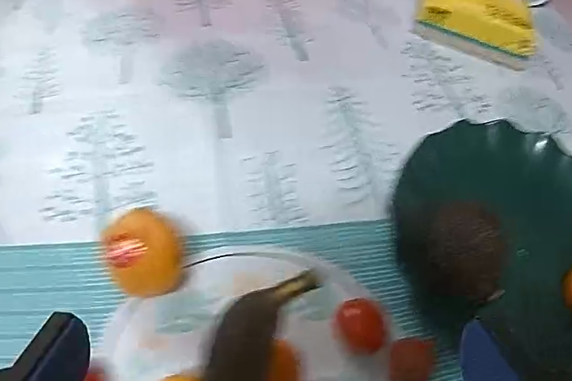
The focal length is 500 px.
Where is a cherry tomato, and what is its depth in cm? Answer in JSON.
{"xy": [358, 322], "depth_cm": 29.1}
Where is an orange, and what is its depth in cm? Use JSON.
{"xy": [143, 251], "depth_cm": 28.2}
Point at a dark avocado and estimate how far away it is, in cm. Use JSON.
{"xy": [462, 251], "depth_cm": 29.4}
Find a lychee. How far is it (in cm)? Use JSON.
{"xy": [410, 361], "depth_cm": 27.6}
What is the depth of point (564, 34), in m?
0.57
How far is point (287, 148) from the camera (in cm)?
40.1
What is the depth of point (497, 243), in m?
0.29
